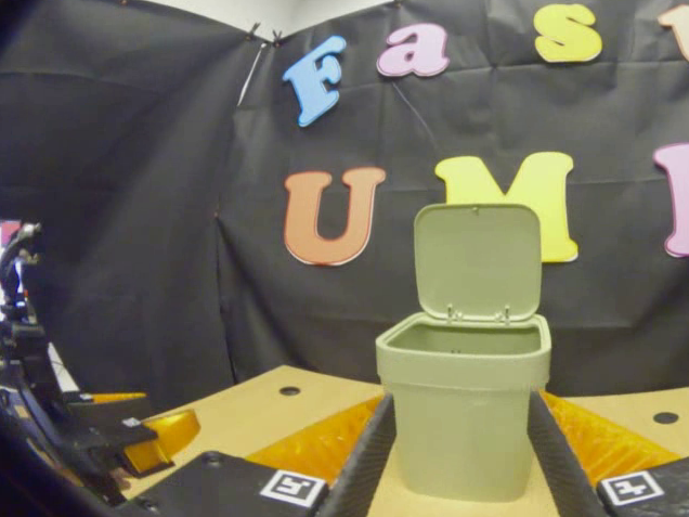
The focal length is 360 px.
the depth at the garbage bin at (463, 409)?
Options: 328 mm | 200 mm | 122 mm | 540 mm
328 mm
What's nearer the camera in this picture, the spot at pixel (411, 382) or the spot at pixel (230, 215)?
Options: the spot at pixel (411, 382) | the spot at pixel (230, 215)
the spot at pixel (411, 382)
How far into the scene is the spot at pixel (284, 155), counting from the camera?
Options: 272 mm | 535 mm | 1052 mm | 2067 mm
1052 mm
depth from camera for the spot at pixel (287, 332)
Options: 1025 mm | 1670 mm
1025 mm
